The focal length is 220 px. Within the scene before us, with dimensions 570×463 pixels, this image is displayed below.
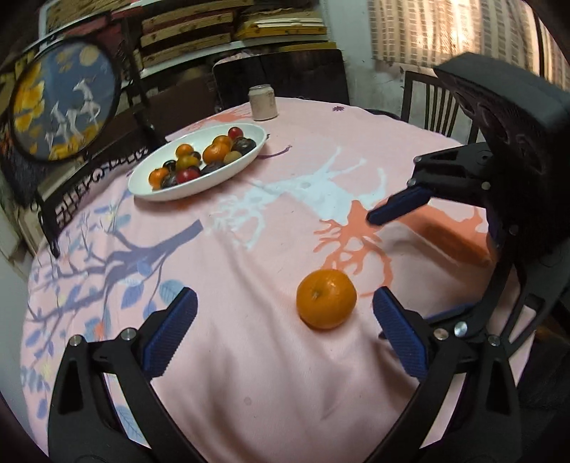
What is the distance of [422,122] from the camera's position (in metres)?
1.168

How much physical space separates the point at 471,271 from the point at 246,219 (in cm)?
24.0

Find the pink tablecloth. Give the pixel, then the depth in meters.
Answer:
(270, 373), 0.122 meters

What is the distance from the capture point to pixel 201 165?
34.6 centimetres

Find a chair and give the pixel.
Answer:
(61, 103)

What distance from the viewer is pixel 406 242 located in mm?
184

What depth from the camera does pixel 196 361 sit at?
0.132 metres

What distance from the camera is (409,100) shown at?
705 mm

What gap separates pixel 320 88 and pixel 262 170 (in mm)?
1362

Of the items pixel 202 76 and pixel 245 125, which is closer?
pixel 245 125

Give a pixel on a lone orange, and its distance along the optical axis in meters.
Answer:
(326, 299), 0.127 meters

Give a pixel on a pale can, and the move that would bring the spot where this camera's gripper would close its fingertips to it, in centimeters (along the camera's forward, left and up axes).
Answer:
(264,101), offset (34.4, 5.1, 34.1)

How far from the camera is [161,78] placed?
0.893 m

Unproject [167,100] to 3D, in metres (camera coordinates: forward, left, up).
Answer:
(0.931, 0.641, 0.687)

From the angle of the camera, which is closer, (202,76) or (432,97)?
(432,97)

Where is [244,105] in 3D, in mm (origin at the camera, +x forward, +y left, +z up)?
(674, 140, 420)

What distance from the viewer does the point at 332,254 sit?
18.9cm

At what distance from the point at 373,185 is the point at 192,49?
127.2 centimetres

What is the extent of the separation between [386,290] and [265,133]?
31.7 cm

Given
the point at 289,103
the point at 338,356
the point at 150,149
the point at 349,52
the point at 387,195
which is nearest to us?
the point at 338,356

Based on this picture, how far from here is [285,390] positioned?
0.112 m

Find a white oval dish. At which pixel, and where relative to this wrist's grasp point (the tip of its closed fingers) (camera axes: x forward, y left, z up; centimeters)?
[185,192], offset (13.1, 13.0, 7.8)
